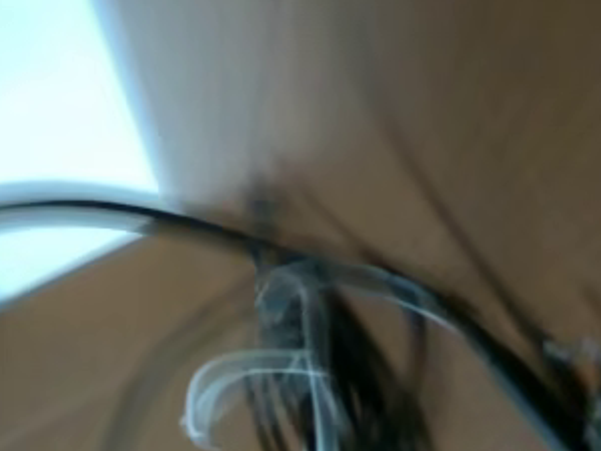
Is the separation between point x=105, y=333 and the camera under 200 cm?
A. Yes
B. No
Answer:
A
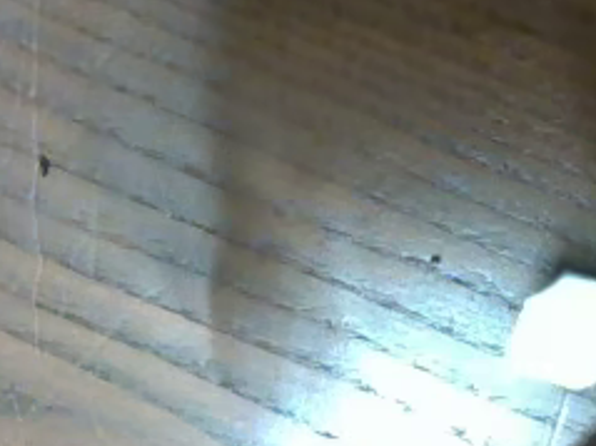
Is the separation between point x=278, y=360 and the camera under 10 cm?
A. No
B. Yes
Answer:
A
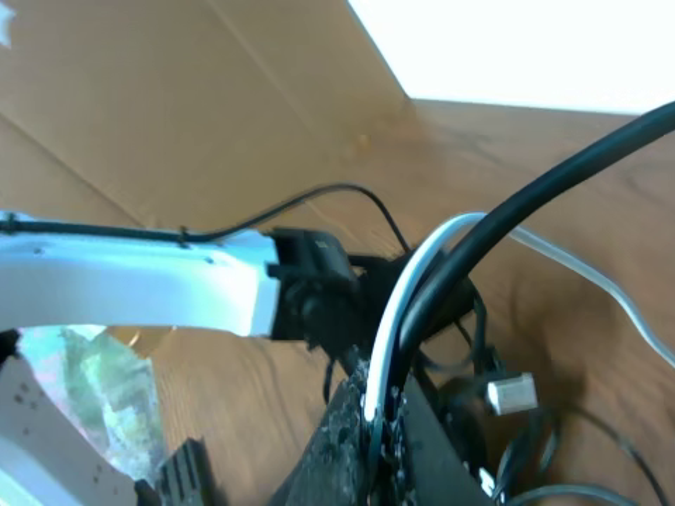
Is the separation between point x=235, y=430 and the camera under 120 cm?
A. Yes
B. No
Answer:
A
